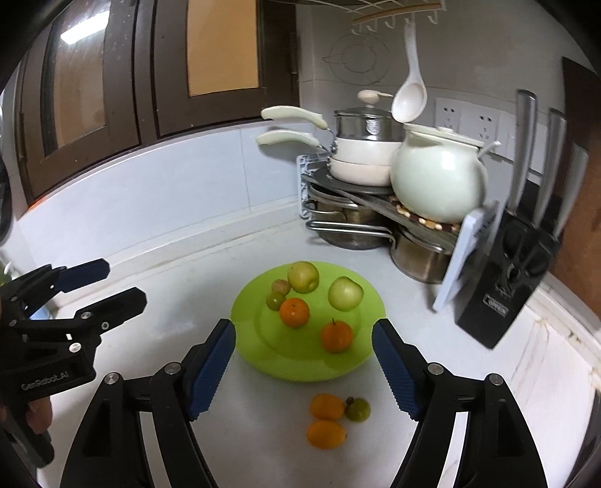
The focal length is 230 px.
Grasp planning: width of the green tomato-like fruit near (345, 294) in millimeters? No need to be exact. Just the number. 48
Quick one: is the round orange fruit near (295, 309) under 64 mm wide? yes
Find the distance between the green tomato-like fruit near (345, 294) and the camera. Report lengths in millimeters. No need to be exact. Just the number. 314
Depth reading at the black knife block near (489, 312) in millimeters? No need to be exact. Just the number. 242
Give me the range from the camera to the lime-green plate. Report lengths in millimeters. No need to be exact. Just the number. 278
